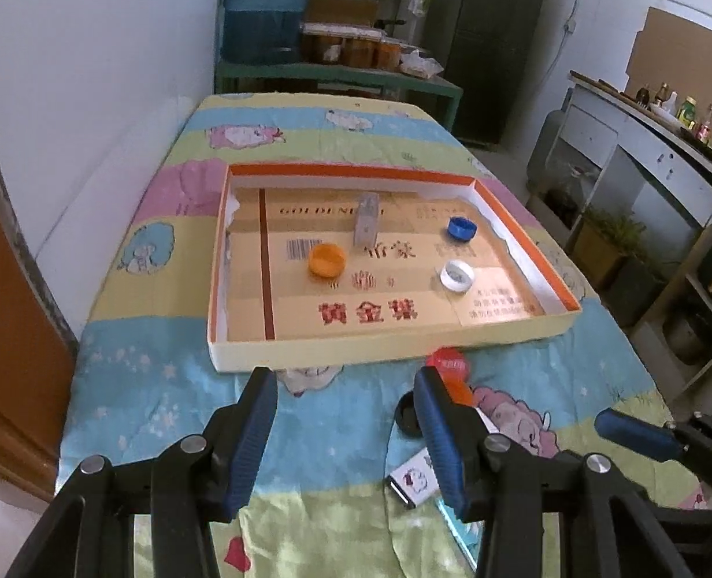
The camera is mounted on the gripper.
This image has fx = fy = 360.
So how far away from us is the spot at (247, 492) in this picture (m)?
0.076 m from the camera.
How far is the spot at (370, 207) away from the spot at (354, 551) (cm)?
Roughly 28.5 cm in a straight line.
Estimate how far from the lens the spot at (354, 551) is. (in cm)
Its depth is about 15.0 cm.
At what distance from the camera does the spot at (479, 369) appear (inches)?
The spot at (479, 369) sits about 9.7 in away.
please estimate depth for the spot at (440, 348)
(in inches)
Its depth is about 9.5 in.
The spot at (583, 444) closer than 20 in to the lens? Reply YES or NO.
YES
